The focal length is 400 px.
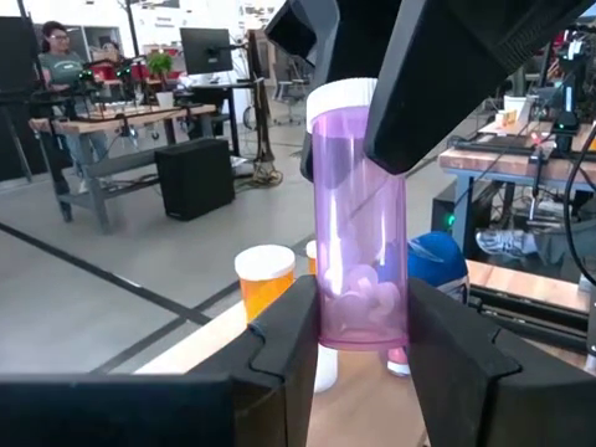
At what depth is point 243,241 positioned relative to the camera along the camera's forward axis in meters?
2.770

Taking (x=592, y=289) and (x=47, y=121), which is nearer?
(x=592, y=289)

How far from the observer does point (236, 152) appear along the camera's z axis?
408.7 centimetres

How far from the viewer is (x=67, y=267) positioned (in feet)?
8.463

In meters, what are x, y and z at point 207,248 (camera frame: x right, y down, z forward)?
(-0.585, 0.168, 2.701)

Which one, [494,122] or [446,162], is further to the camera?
[494,122]

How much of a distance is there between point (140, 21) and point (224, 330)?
4852 millimetres

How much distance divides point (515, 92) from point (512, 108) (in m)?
0.174

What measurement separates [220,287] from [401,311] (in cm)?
222.8

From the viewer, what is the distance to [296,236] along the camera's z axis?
2.805 m

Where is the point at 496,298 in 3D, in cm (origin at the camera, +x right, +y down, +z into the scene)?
(29.3, 11.1, 57.0)

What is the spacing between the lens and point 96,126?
108.45 inches

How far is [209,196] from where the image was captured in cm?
326.2

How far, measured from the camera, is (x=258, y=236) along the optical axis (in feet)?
9.325

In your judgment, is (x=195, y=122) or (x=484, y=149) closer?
(x=484, y=149)

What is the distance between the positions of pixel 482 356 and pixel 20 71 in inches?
188.80

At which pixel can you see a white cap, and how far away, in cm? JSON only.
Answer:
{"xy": [342, 96], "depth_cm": 10.0}

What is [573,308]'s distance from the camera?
531mm
